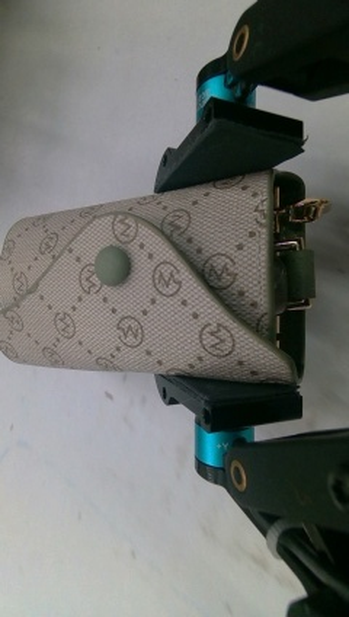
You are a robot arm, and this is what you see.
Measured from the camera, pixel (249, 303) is 7.3 cm away.
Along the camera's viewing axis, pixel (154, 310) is 7.9 cm out.
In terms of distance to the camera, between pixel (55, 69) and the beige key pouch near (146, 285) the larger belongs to pixel (55, 69).
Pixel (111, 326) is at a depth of 8.5 cm.
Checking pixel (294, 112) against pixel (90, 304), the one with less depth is pixel (90, 304).
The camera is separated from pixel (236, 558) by 13.0 cm.
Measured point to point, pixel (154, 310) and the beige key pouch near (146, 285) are 0.6 cm apart.
